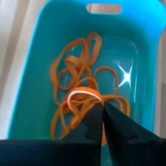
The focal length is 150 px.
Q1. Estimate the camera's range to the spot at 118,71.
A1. 161mm.

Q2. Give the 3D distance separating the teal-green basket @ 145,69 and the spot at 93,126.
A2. 100mm.

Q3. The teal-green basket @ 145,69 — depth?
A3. 144mm.

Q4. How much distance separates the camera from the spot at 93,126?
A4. 69mm.

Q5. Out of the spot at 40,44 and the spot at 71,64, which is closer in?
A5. The spot at 40,44.

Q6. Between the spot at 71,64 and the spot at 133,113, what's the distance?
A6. 79mm.

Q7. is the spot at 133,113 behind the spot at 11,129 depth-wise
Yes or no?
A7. Yes.

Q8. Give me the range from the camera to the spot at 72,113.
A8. 150mm.

